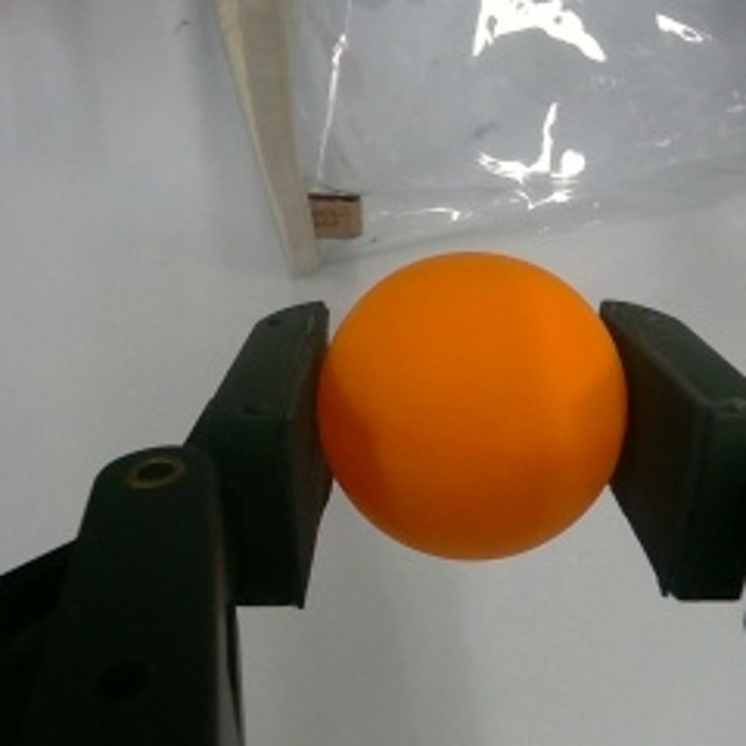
What width must the gripper clear to close on the orange ball (cm)?
Around 4 centimeters, I'd say.
Depth reading at the orange ball (cm)?
Roughly 9 centimeters.
